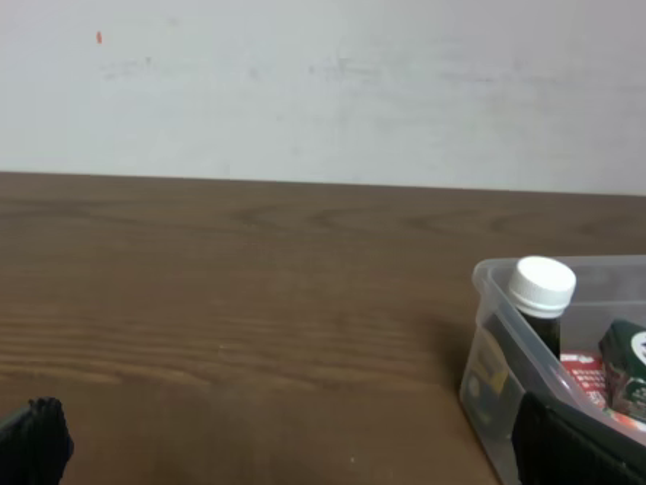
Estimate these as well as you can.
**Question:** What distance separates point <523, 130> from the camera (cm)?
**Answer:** 61.5 cm

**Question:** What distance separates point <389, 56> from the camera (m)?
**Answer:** 0.552 m

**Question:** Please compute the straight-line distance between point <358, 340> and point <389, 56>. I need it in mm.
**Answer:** 345 mm

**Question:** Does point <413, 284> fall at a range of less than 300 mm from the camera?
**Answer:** no

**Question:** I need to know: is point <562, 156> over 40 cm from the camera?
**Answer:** yes

